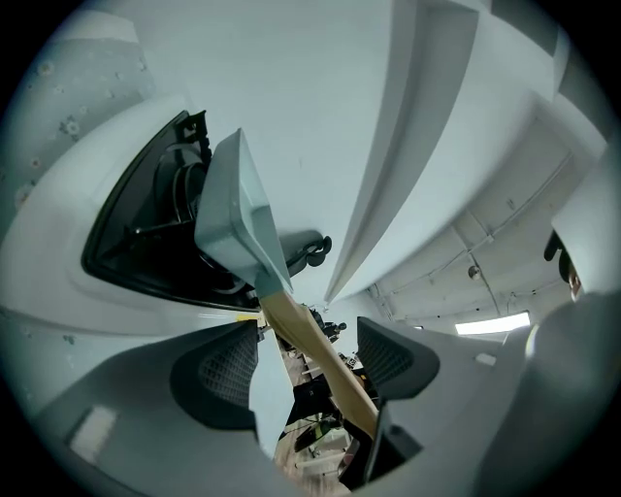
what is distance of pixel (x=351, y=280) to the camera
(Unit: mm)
about 1852 millimetres

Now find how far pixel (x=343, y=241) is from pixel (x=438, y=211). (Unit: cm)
about 81.9 centimetres

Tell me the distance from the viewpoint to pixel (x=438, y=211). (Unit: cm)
about 92.0 centimetres

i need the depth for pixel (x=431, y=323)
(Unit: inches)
about 95.2 inches

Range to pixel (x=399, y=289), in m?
about 3.217 metres

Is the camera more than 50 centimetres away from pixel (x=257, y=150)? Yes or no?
no

